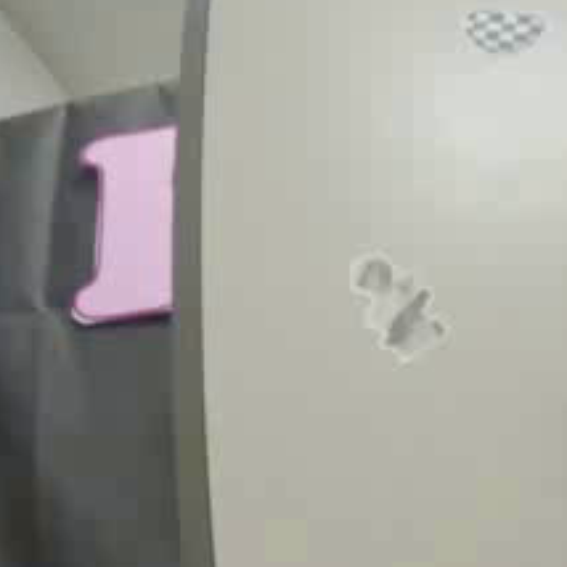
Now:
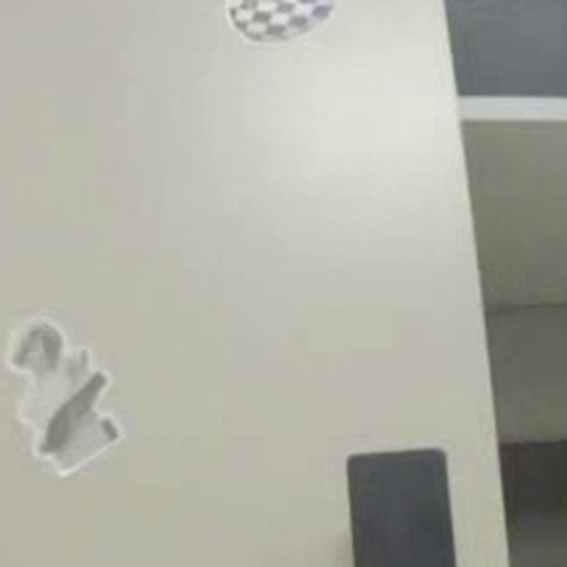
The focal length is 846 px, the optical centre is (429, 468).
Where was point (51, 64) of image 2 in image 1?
[335, 77]
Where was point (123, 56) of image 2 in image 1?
[393, 70]
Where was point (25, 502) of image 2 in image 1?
[378, 385]
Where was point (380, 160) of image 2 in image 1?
out of view
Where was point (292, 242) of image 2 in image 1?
[553, 199]
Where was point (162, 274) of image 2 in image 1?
[462, 224]
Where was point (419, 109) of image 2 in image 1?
out of view
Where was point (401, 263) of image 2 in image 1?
out of view
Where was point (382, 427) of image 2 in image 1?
out of view
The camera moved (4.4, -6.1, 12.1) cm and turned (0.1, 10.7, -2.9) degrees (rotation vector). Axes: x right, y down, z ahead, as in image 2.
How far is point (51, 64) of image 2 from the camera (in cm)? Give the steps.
Match in image 1: (335, 77)
Lens distortion: too large to triangulate
Depth by eye ≈ 31.2 cm
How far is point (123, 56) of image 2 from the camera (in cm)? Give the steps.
Match in image 1: (393, 70)
Lens distortion: too large to triangulate
Depth by eye ≈ 31.5 cm
